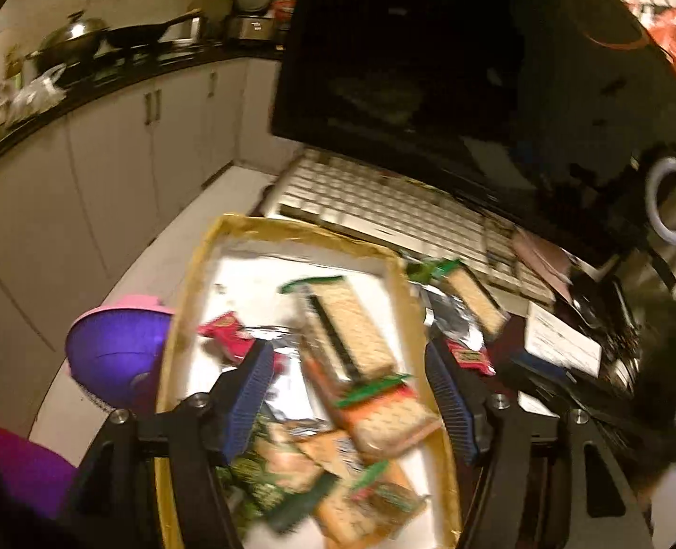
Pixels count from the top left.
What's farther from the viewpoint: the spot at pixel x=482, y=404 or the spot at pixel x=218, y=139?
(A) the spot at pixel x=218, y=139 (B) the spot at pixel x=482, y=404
A
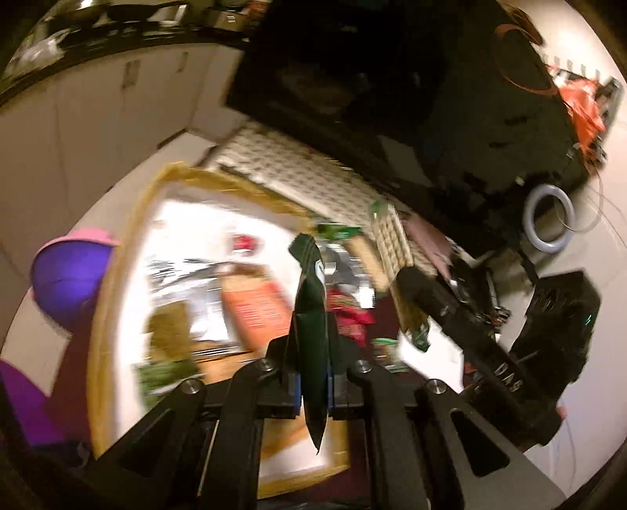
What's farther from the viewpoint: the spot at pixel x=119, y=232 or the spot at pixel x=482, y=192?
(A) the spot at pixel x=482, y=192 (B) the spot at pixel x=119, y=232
B
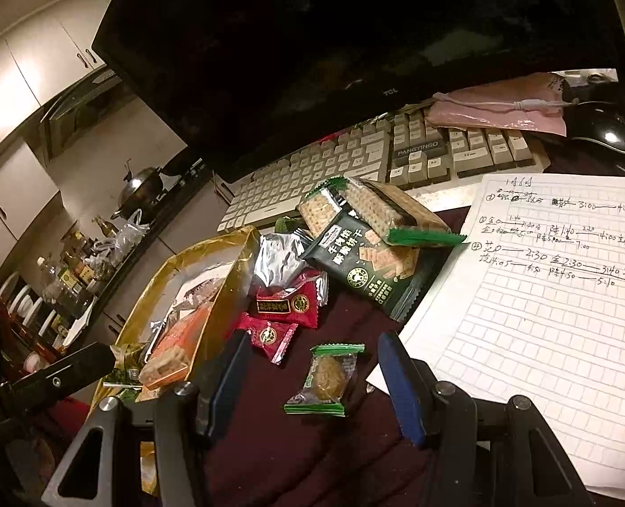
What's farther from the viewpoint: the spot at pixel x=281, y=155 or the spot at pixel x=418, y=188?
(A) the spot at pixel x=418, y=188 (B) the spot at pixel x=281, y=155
B
